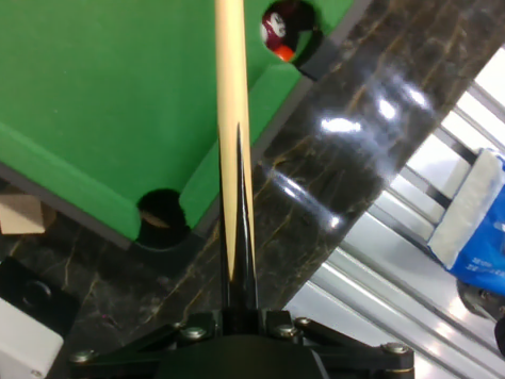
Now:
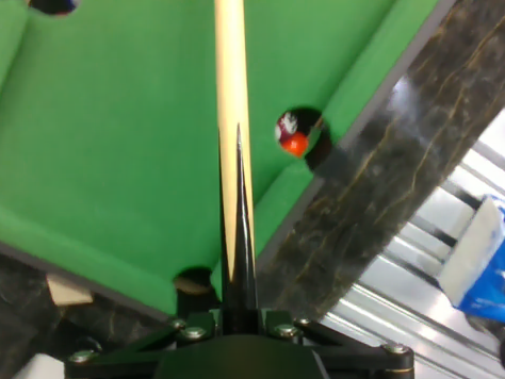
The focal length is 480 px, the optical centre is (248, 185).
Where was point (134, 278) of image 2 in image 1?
[91, 188]
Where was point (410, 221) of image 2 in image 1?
[402, 174]
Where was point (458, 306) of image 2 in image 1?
[451, 268]
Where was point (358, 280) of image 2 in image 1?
[343, 240]
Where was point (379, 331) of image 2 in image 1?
[364, 305]
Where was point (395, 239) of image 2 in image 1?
[385, 193]
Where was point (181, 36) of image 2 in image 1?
out of view
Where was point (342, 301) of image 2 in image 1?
[326, 266]
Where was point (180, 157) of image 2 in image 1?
[154, 49]
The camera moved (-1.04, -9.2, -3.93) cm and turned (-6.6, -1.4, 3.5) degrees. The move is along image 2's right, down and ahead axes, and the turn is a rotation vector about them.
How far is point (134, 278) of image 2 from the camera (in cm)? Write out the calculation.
In image 1: (91, 188)
Lens distortion: small
Without the rotation = (91, 188) rotated by (6.6, 1.4, -3.5) degrees = (102, 142)
Disparity in y = 142 − 278 = -136 px
Pixels from centre = 142 − 185 = -43 px
Depth = (focal length × move down − pixels from centre × move ahead) / disparity = (480 × (-9.2) − (-43) × (-3.93)) / (-136) = (-4416 − 168.99) / (-136) = -4584.99 / (-136) = 33.7 cm
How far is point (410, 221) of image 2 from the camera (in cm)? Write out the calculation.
In image 1: (402, 174)
Lens distortion: small
Without the rotation = (402, 174) rotated by (6.6, 1.4, -3.5) degrees = (414, 108)
Disparity in y = 108 − 221 = -113 px
Pixels from centre = 108 − 185 = -77 px
Depth = (focal length × move down − pixels from centre × move ahead) / disparity = (480 × (-9.2) − (-77) × (-3.93)) / (-113) = (-4416 − 302.61) / (-113) = -4718.61 / (-113) = 41.8 cm
